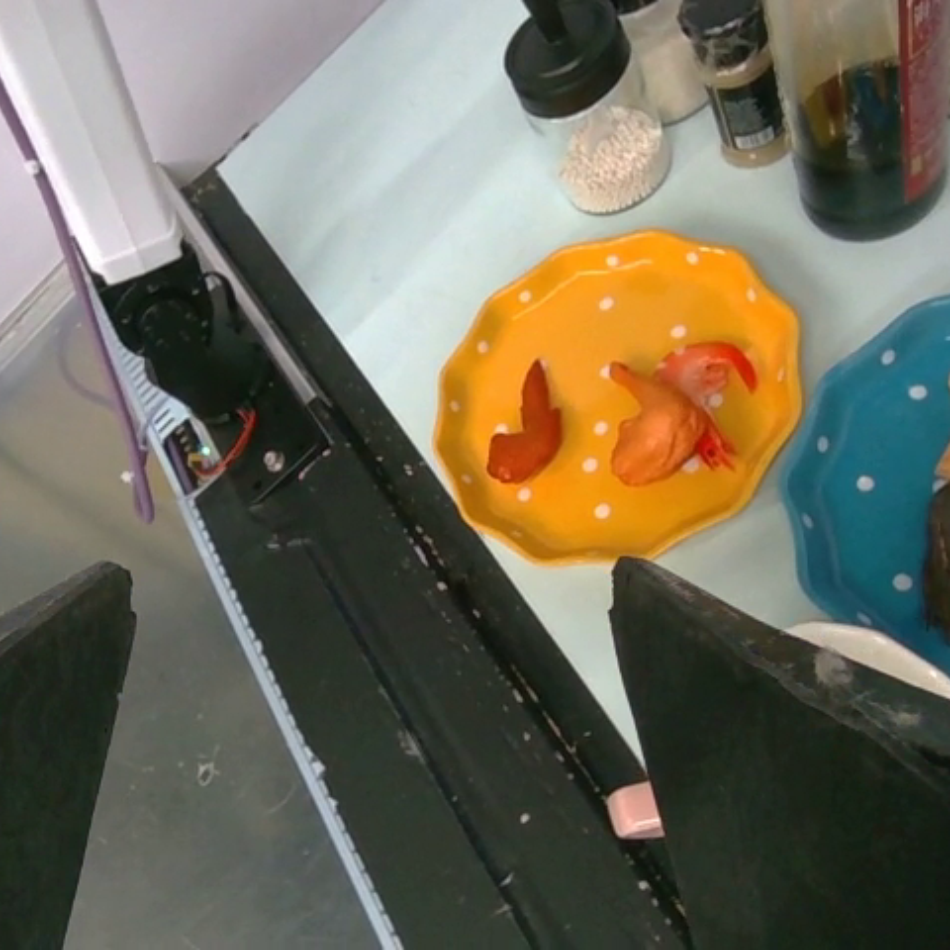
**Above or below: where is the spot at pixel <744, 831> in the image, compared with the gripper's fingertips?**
Below.

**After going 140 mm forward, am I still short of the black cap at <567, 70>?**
Yes.

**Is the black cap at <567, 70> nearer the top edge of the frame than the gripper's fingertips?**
Yes.

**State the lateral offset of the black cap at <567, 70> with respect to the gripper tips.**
Right: 10 cm.

